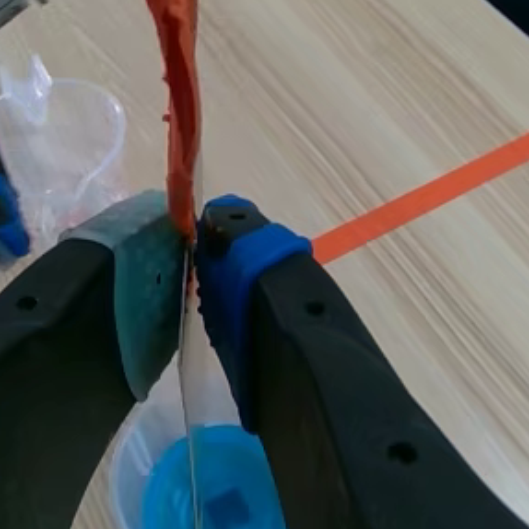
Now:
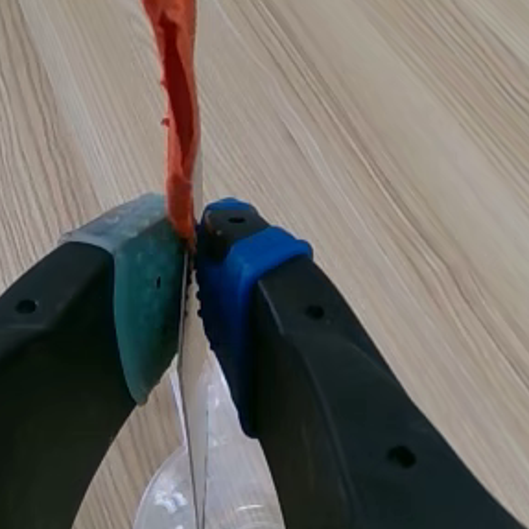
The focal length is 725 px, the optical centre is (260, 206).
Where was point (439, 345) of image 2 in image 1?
[218, 87]
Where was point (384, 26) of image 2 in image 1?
out of view
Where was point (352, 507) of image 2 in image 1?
on the gripper
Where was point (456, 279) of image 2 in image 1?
[235, 48]
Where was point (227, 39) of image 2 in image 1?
out of view
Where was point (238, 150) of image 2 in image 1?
out of view
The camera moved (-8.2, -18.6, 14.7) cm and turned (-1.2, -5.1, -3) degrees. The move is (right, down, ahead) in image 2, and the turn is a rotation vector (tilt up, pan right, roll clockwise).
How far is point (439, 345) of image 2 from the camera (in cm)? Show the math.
Same point in image 1: (218, 87)
Lens distortion: small
Without the rotation = (218, 87) rotated by (1.2, 5.1, 3) degrees = (289, 71)
Parallax in y = 71 - 345 = -274 px
Pixels from centre = 71 - 206 = -135 px
Depth = (focal length * move down - pixels from centre * move ahead) / parallax = (725 * (-18.6) - (-135) * 14.7) / (-274) = (-13485 - (-1984.5)) / (-274) = -11500.5 / (-274) = 42.0 cm
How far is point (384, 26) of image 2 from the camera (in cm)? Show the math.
Same point in image 1: out of view, so can't triangulate
Depth by eye ≈ 57.0 cm
